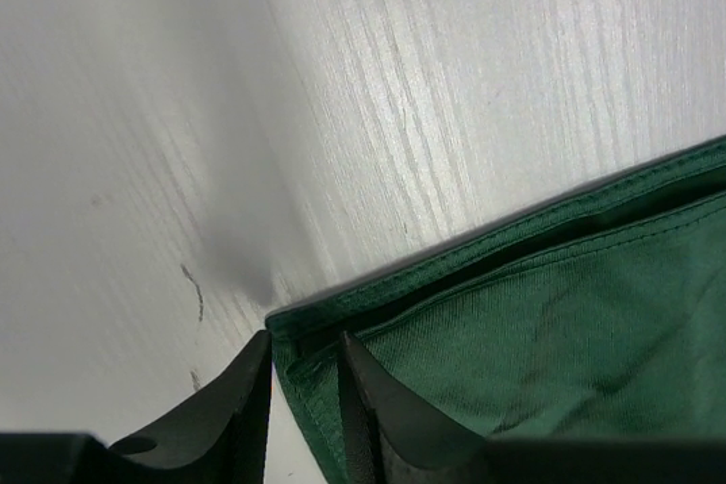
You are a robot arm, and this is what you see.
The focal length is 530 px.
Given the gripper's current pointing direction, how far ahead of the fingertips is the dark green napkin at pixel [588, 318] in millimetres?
about 18 millimetres
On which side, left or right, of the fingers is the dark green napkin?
right
